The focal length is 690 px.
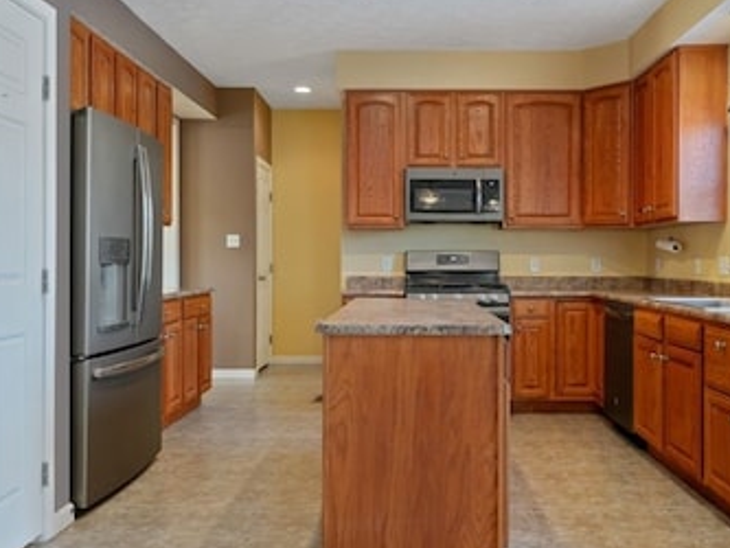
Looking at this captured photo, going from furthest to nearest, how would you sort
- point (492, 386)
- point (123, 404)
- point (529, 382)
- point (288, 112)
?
point (288, 112)
point (529, 382)
point (123, 404)
point (492, 386)

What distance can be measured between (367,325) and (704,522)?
70.6 inches

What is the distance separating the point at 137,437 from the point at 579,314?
3103 mm

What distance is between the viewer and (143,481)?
3.60 metres

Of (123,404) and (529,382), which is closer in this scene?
(123,404)

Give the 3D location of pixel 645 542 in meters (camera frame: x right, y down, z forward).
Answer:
(1.13, 1.07, 2.70)

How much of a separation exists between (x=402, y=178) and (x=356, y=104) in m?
0.68

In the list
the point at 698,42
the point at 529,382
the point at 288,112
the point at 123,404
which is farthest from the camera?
the point at 288,112

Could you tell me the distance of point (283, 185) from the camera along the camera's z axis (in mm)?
7297

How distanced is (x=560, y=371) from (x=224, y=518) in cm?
280

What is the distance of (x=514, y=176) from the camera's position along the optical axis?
525cm

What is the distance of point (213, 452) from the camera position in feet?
13.6

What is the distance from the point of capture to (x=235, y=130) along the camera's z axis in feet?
21.0

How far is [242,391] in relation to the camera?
600cm

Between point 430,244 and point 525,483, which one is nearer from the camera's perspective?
point 525,483

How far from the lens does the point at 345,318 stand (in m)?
2.55

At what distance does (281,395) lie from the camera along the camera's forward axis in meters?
5.78

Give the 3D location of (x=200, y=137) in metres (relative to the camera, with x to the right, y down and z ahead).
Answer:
(-1.49, -1.26, 6.42)

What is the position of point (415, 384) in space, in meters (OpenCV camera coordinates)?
(0.18, 0.38, 2.36)

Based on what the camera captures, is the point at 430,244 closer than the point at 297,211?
Yes

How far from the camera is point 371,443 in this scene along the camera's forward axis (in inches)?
93.5

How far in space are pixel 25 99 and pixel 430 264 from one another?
3433 millimetres

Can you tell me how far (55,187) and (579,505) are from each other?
2.66 metres
